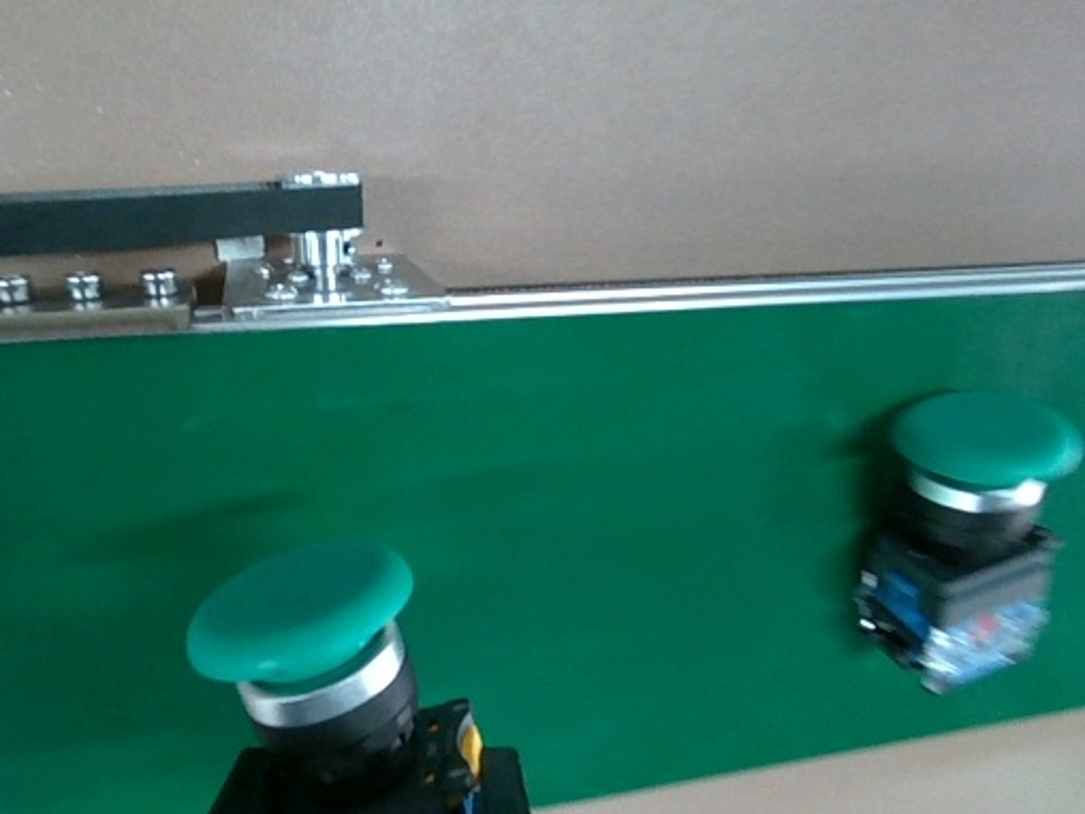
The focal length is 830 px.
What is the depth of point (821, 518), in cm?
22.5
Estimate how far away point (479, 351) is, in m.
0.184
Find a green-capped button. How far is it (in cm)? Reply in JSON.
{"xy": [300, 612], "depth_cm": 13.7}
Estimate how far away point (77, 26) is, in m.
0.200
